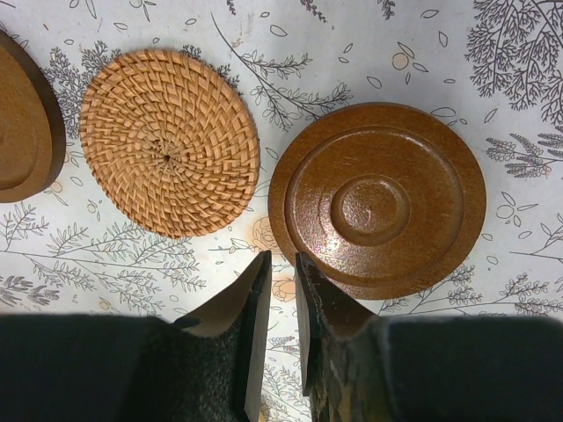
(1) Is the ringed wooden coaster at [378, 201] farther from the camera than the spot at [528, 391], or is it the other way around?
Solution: The ringed wooden coaster at [378, 201]
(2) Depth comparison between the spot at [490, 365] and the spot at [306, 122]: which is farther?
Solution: The spot at [306, 122]
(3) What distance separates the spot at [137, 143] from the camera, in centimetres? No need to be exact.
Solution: About 19 cm
